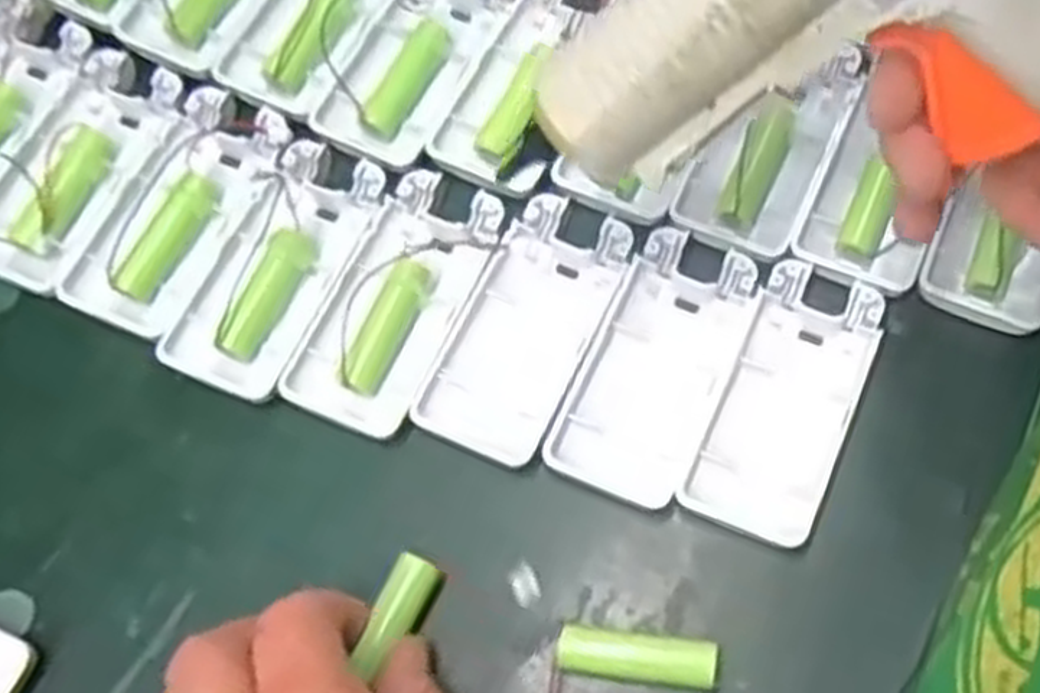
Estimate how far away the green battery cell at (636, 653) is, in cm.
35.6
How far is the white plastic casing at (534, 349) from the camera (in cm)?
39.7
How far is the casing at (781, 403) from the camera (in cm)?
38.3
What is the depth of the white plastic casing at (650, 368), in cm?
38.9
